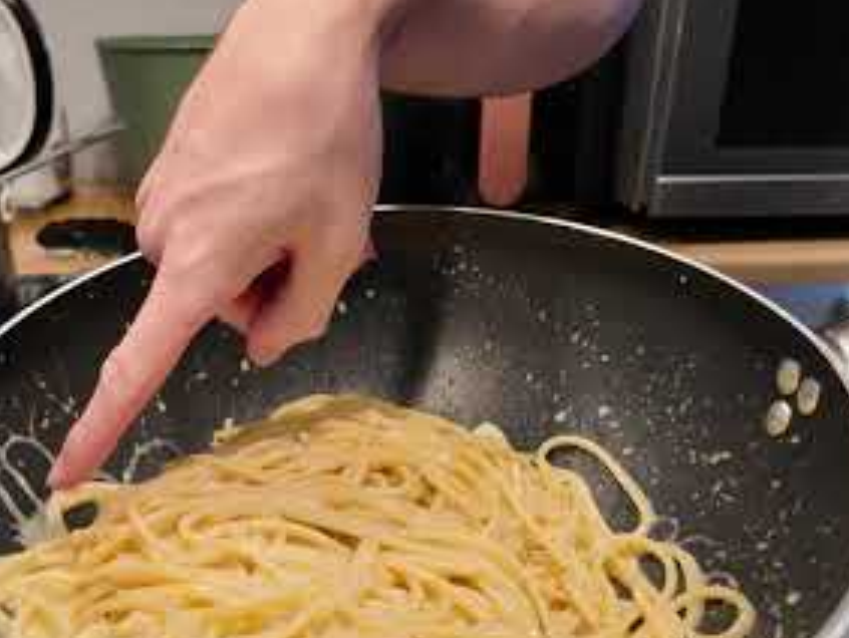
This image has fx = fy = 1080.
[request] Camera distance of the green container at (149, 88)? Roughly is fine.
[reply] About 833 millimetres
